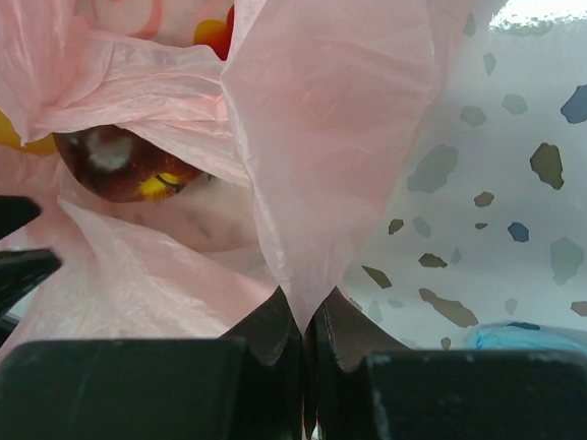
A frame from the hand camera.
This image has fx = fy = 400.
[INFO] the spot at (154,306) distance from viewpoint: 21.5 cm
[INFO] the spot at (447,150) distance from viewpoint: 17.7 cm
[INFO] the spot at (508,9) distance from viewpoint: 15.1 cm
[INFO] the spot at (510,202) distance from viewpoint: 16.9 cm
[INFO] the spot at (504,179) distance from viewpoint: 16.8 cm
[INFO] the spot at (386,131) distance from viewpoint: 17.5 cm
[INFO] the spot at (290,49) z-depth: 16.7 cm
